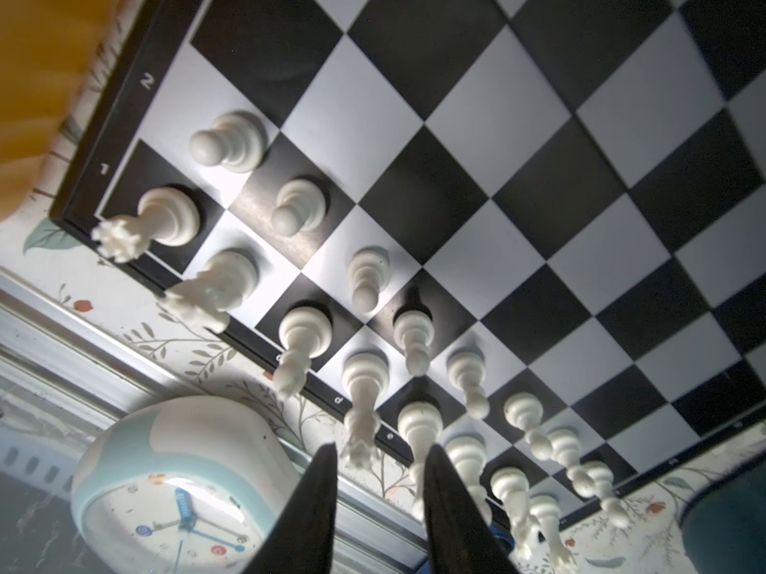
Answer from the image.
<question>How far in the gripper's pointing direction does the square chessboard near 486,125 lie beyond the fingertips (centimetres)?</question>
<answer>roughly 4.7 centimetres</answer>
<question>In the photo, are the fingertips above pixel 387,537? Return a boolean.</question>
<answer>true</answer>
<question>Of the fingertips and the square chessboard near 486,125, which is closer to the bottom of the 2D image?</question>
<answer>the fingertips</answer>
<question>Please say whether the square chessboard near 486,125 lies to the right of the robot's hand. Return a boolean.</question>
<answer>true</answer>
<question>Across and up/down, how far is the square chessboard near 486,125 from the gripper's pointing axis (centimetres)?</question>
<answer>right: 3.3 centimetres / up: 8.3 centimetres</answer>
